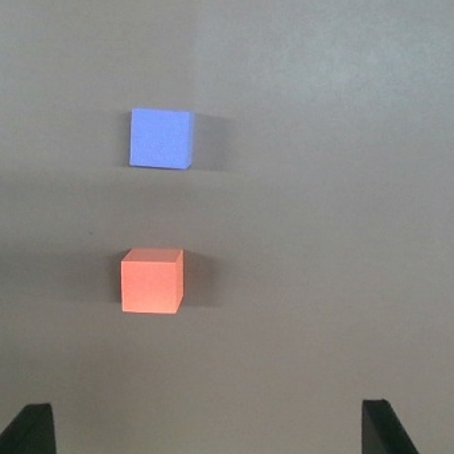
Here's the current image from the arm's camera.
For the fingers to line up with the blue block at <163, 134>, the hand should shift 7 cm left.
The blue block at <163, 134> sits 55 cm from the camera.
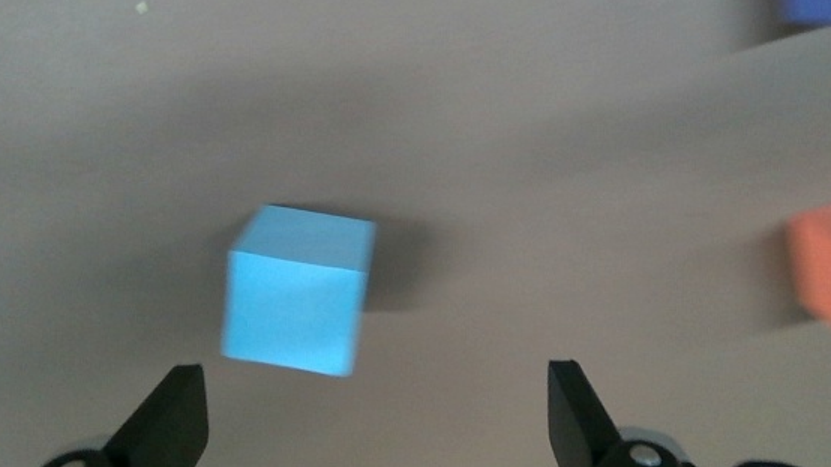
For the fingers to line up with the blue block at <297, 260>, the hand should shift 4 cm left.
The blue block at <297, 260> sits 25 cm from the camera.
